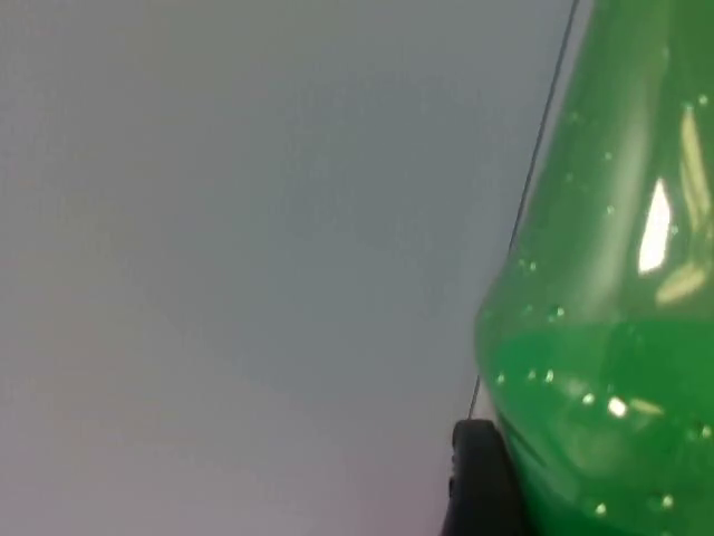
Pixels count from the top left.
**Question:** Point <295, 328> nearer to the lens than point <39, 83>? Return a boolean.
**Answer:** False

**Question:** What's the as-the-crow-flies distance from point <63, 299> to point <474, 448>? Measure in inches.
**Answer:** 13.9 inches

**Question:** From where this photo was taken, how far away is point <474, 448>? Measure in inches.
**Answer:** 4.0 inches

